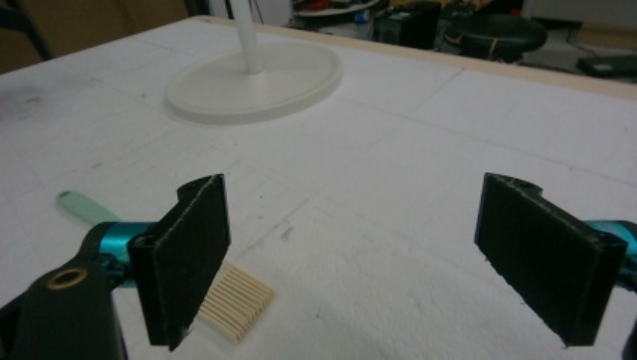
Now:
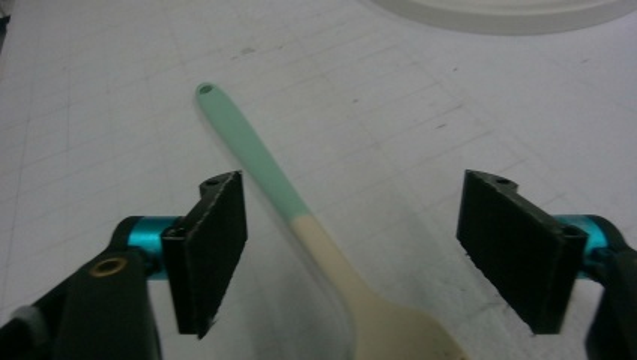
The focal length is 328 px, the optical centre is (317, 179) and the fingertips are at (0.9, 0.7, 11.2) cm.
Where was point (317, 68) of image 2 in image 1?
[149, 164]
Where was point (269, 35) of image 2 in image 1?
[112, 152]
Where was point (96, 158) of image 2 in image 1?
out of view
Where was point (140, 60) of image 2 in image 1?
[0, 192]
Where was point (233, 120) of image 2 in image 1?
[89, 207]
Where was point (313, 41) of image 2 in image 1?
[145, 149]
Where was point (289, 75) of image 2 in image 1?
[129, 172]
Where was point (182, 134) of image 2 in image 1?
[48, 226]
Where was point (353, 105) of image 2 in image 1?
[175, 177]
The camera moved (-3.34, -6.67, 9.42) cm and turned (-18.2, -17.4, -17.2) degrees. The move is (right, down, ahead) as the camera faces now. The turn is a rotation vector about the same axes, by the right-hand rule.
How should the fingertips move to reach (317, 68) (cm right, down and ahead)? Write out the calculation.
In image 1: (149, 164)
Lens distortion: small
Corrected for the turn = (149, 164) rotated by (18.2, 17.4, 17.2) degrees = (278, 27)
Parallax in y = 27 - 68 = -41 px
Pixels from centre = 27 - 179 = -152 px
Depth = (focal length × move down - pixels from centre × move ahead) / parallax = (328 × (-6.67) - (-152) × 9.42) / (-41) = (-2187.76 - (-1431.84)) / (-41) = -755.92 / (-41) = 18.4 cm
Right of the camera = (x - centre x) × depth / focal length = (317 - 317) × 18.4 / 328 = 0.0 cm
Down from the camera = (y - centre y) × depth / focal length = (68 - 179) × 18.4 / 328 = -6.2 cm
Offset = (right, down, depth) - fingertips = (0.0, -6.2, 18.4) - (0.9, 0.7, 11.2) = (-0.9, -6.9, 7.2) cm
Would closing now pinch that exact spot? no
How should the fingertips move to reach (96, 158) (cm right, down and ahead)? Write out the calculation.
In image 1: out of view, so can't triangulate
Depth by eye ≈ 16.3 cm
Right of the camera = (x - centre x) × depth / focal length = (96 - 317) × 16.3 / 328 = -11.0 cm
Down from the camera = (y - centre y) × depth / focal length = (158 - 179) × 16.3 / 328 = -1.0 cm
Offset = (right, down, depth) - fingertips = (-11.0, -1.0, 16.3) - (0.9, 0.7, 11.2) = (-11.9, -1.7, 5.1) cm
Would closing now pinch that exact spot? no
